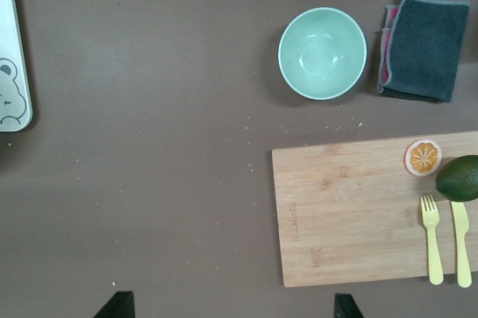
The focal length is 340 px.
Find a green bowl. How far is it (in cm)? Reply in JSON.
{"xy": [322, 53], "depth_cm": 49.5}
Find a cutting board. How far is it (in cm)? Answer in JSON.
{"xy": [354, 216], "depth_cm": 54.8}
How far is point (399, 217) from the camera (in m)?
0.546
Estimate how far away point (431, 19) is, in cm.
48.0
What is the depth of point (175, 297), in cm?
60.4
